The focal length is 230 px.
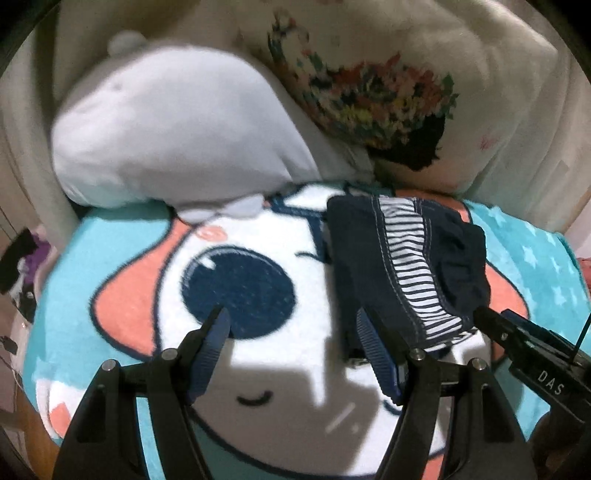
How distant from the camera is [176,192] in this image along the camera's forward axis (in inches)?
8.24

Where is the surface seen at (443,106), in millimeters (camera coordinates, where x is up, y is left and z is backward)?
(139, -145, -149)

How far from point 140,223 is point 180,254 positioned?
8.7 cm

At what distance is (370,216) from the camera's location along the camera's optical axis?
0.597 feet

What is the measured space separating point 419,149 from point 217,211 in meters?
0.239

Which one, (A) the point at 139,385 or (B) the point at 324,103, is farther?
(B) the point at 324,103

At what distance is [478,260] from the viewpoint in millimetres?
154

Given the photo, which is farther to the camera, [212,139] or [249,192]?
[249,192]

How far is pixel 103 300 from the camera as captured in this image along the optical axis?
6.11 inches

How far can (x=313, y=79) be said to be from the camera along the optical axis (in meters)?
0.172

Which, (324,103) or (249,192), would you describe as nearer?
(324,103)

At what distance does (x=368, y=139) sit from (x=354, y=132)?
1.8 centimetres

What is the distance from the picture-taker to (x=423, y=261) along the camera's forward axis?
154mm

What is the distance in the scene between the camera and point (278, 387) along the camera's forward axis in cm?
13.1

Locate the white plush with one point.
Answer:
(166, 129)

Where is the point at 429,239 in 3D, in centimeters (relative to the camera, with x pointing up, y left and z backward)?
(0.9, -11.2, -16.3)

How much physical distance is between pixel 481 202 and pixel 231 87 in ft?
1.413

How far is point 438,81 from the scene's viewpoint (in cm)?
12.9
